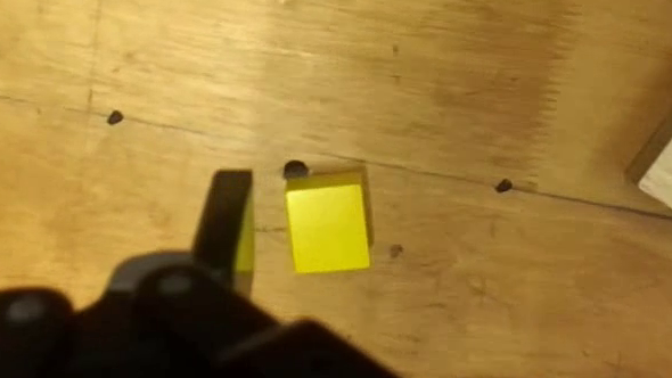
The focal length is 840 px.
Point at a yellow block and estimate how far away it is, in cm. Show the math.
Pixel: (327, 230)
Edge pixels: (323, 175), (332, 271)
Apparent size = √((332 - 323)² + (271 - 175)²) = 96 px
True size ≈ 3.5 cm
Depth = focal length · true size / apparent size = 840 · 3.5 / 96 = 30.6 cm
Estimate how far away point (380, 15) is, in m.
0.29
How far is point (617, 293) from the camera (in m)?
0.32
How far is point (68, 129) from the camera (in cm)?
31.0
